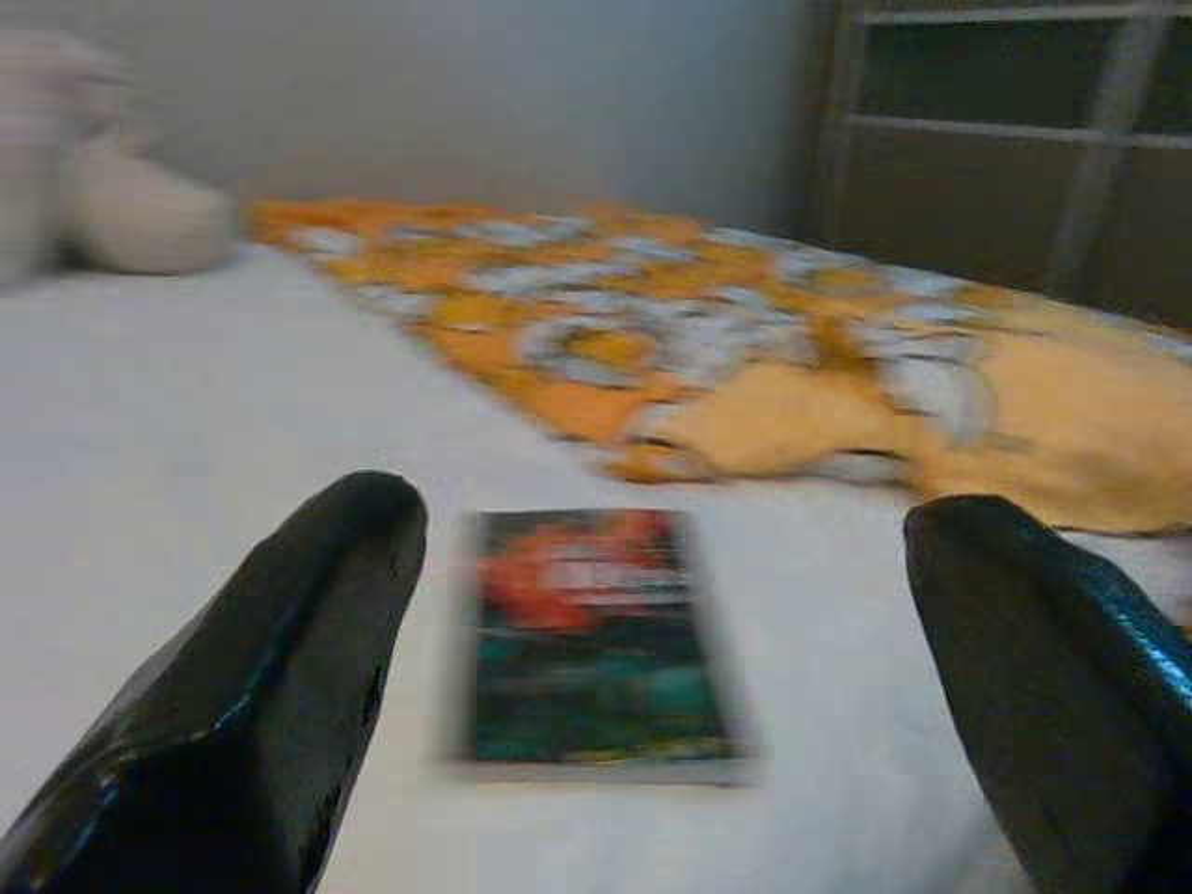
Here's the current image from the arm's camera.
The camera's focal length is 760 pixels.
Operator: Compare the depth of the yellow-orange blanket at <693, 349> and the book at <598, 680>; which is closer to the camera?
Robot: book
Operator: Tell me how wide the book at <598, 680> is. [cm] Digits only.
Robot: 13
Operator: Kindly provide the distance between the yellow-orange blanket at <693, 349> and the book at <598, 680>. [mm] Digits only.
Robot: 469
